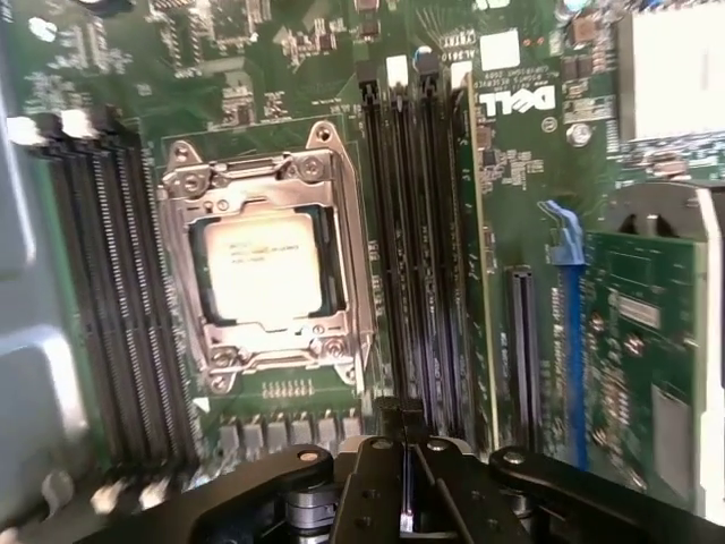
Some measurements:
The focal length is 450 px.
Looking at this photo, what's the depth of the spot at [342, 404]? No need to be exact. 18 centimetres.
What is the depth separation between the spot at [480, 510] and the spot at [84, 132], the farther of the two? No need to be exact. 7 centimetres.
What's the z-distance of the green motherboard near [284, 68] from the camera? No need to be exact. 16 centimetres.
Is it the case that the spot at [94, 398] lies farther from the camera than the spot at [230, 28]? Yes.
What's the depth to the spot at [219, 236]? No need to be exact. 17 centimetres.
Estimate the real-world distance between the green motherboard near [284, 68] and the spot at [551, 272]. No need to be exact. 13 centimetres.
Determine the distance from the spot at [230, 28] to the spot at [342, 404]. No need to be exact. 15 centimetres.
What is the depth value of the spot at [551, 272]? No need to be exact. 17 centimetres.
